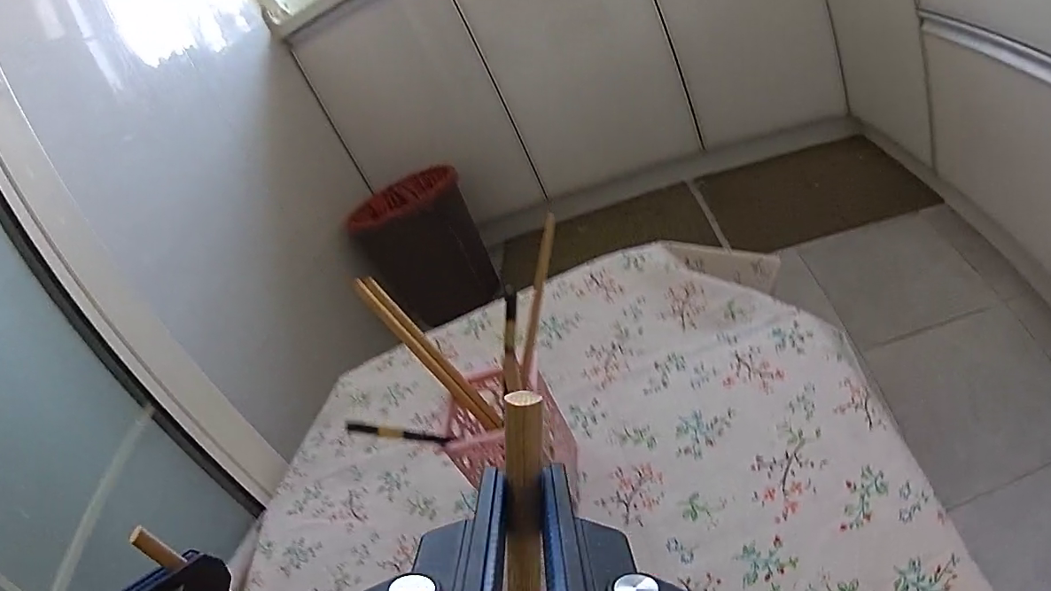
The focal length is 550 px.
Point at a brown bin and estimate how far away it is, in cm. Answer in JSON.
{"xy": [417, 235], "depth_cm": 106.4}
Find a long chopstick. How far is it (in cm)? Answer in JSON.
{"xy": [368, 291], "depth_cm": 42.3}
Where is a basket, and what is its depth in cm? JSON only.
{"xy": [477, 447], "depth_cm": 37.6}
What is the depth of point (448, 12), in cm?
101.0
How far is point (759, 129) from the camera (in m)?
1.151
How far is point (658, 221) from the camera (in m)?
1.192
